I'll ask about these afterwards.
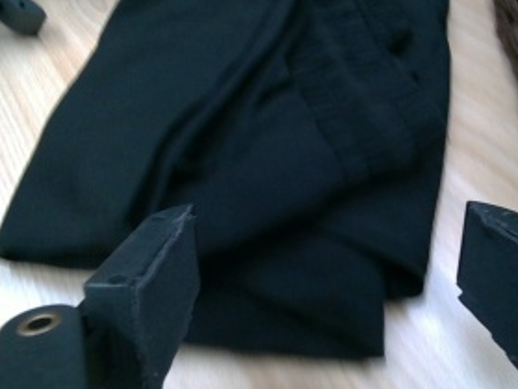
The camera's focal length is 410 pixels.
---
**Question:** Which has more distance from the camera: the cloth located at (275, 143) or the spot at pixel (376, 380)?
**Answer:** The cloth located at (275, 143)

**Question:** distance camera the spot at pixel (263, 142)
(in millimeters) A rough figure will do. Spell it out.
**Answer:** One hundred eighty-one millimetres

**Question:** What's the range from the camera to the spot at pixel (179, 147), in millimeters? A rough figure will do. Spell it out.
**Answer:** One hundred seventy-six millimetres

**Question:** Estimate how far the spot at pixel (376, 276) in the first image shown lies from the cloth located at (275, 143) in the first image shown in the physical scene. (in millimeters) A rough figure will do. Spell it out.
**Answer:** Seventy-one millimetres

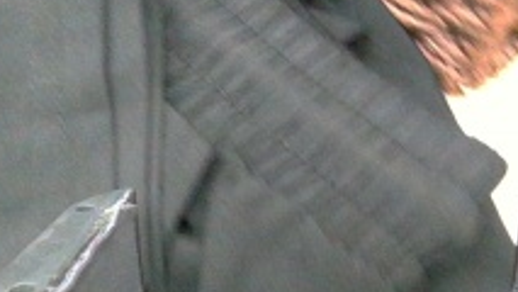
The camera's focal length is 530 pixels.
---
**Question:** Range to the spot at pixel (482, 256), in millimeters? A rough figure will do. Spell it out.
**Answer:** One hundred thirty-three millimetres

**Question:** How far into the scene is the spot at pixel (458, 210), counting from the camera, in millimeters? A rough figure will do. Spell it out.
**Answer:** One hundred twenty millimetres

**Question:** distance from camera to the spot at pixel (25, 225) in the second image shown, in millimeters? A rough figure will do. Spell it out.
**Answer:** One hundred thirty-three millimetres

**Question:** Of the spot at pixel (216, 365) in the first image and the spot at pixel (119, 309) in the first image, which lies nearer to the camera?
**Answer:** The spot at pixel (119, 309) in the first image

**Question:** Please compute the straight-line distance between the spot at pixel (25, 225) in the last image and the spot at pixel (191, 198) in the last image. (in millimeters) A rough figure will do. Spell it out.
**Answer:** Forty-two millimetres

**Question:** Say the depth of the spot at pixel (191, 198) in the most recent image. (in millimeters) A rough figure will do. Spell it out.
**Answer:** One hundred thirty millimetres

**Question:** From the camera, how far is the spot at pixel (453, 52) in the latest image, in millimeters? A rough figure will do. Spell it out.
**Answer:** One hundred fifty-nine millimetres

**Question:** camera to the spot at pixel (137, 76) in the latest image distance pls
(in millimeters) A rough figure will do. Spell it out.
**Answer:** One hundred forty-nine millimetres

